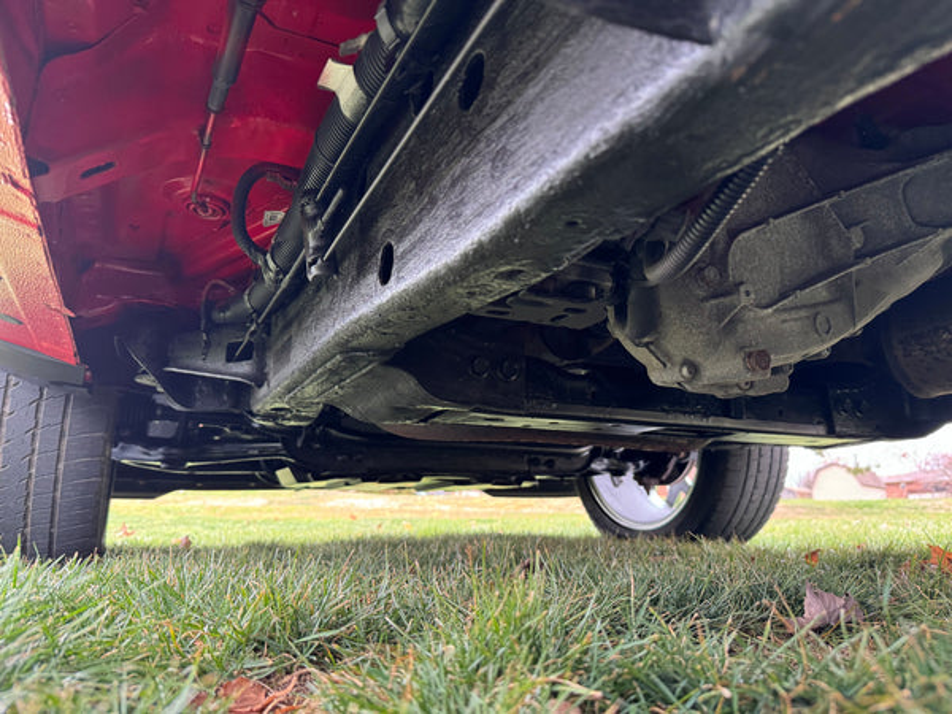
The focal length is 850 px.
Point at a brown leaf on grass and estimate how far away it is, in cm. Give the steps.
Location: (824, 610)
Edges: (781, 618), (859, 605)
Size in pixels = √((859 - 781)² + (618 - 605)²) = 79 px
Real size ≈ 10.4 cm
Depth = focal length · real size / size in pixels = 850 · 10.4 / 79 = 111.9 cm
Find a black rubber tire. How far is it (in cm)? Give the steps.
Location: (714, 497)
Edges: (597, 527), (786, 475)
Size in pixels = √((786 - 597)² + (527 - 475)²) = 196 px
Real size ≈ 51.6 cm
Depth = focal length · real size / size in pixels = 850 · 51.6 / 196 = 223.8 cm
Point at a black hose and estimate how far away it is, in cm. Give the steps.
Location: (706, 224)
Edges: (652, 284), (778, 149)
Size in pixels = √((778 - 652)² + (284 - 149)²) = 185 px
Real size ≈ 20.8 cm
Depth = focal length · real size / size in pixels = 850 · 20.8 / 185 = 95.6 cm
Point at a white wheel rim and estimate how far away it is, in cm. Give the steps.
Location: (643, 499)
Edges: (597, 500), (689, 495)
Size in pixels = √((689 - 597)² + (500 - 495)²) = 92 px
Real size ≈ 29.0 cm
Depth = focal length · real size / size in pixels = 850 · 29.0 / 92 = 267.9 cm
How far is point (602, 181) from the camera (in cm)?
83.7
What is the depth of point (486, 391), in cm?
143.6
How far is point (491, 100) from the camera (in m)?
0.917
